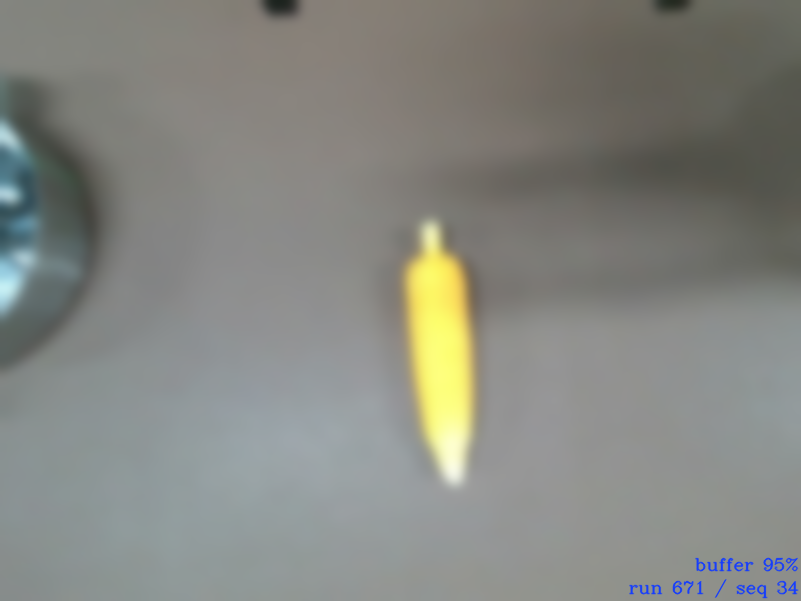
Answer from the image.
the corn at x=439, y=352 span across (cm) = 5
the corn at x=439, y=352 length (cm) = 22
